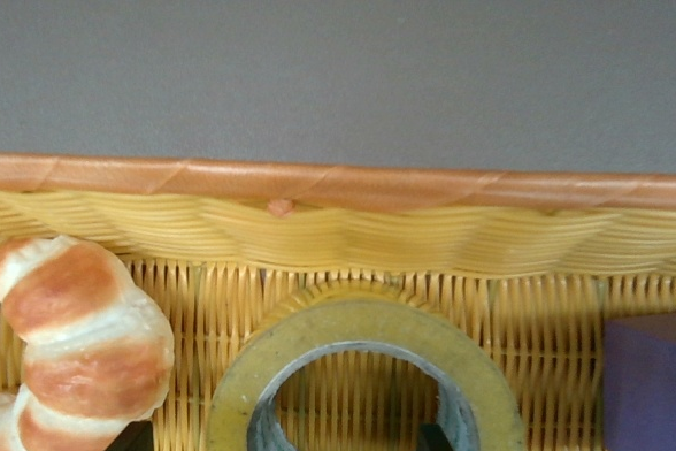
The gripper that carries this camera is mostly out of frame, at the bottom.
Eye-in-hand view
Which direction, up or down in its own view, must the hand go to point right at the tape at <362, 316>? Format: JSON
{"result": "up"}
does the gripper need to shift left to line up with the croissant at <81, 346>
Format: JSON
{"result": true}
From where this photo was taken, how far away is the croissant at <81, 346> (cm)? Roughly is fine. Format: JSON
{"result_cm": 16}
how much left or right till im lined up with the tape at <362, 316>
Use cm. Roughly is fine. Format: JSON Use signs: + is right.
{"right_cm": 3}
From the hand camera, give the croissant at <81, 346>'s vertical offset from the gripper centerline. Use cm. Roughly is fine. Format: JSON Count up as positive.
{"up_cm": 4}
